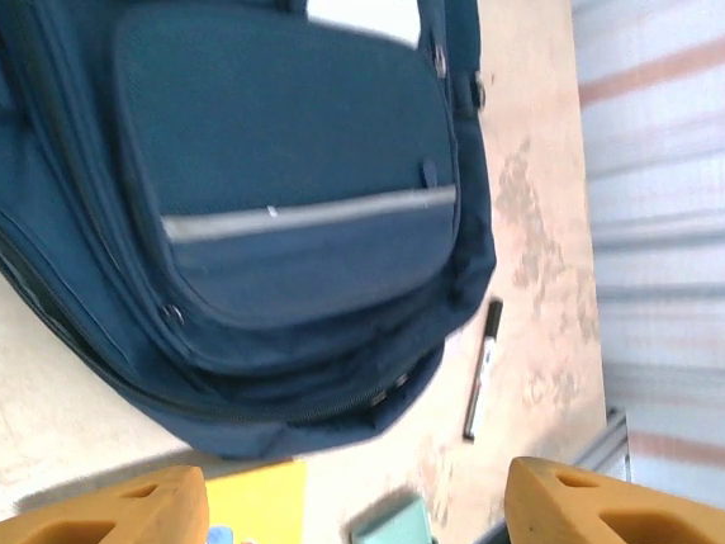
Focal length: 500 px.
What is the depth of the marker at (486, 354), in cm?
48.6
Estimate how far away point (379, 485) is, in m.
0.387
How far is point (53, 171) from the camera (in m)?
0.196
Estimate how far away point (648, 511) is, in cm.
7.0
